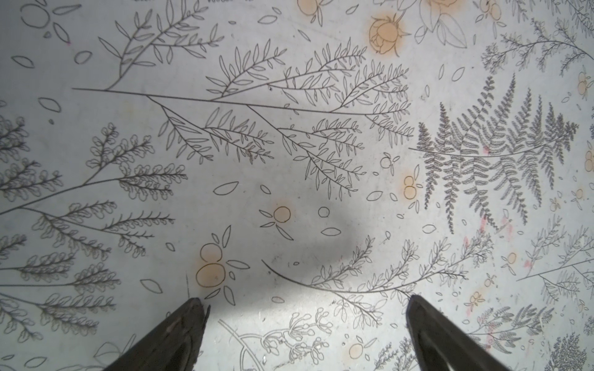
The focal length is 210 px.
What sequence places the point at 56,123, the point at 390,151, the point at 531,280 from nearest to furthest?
the point at 56,123 → the point at 390,151 → the point at 531,280

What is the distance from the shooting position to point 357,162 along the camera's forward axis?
11.2 centimetres

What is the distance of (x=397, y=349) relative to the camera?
12.9cm

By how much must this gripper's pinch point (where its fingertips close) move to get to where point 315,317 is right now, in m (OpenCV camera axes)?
(0.008, 0.015, 0.017)

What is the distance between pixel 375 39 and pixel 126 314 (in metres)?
0.17

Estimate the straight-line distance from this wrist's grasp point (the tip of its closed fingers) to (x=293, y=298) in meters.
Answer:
0.01

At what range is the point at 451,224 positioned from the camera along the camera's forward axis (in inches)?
5.25

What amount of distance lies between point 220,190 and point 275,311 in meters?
0.06

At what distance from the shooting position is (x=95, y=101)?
79 millimetres

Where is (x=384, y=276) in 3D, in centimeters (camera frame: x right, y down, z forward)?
(4.9, 4.9, 12.2)

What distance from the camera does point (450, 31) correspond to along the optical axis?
0.12 m

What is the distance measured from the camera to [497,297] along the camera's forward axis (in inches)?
5.96

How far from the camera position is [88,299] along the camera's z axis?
0.273 feet

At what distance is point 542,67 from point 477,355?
7.55 inches

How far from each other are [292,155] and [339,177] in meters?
0.03

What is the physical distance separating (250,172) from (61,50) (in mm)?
78

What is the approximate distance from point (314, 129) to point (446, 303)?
0.14 m

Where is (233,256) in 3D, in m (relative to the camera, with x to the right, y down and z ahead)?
(-0.031, 0.031, 0.098)

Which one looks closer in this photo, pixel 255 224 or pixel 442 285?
pixel 255 224

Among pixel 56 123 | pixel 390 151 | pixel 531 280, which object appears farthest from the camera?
pixel 531 280

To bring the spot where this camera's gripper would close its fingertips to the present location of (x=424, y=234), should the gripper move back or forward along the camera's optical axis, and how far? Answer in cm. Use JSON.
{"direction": "forward", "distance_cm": 3.3}

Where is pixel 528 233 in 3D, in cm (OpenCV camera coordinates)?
(17.1, 3.3, 15.5)

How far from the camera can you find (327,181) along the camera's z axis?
0.11 m

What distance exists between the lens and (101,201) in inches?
3.24

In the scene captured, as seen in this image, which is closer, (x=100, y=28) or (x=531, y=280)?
(x=100, y=28)

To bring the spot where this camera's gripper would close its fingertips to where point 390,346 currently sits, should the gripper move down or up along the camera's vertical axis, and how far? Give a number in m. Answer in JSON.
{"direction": "down", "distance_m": 0.042}

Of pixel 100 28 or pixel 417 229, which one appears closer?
pixel 100 28
